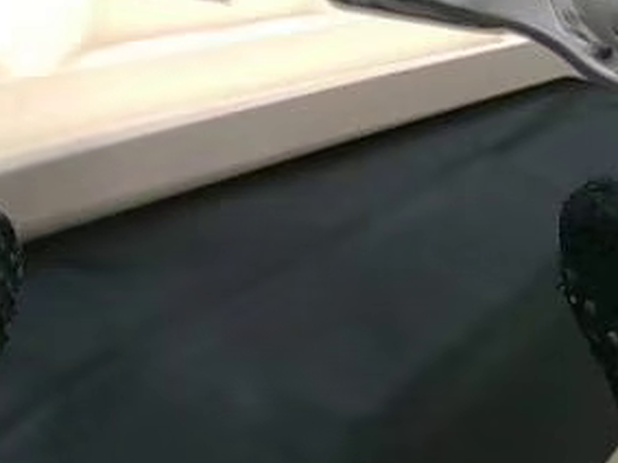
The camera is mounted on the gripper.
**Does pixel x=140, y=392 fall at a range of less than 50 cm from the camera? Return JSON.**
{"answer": true}

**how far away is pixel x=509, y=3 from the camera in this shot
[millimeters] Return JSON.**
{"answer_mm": 198}

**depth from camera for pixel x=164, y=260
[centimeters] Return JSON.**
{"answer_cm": 30.6}

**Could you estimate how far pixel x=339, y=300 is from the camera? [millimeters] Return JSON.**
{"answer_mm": 316}

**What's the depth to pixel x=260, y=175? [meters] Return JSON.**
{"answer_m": 0.364}

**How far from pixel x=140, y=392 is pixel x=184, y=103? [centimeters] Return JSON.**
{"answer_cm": 12.5}

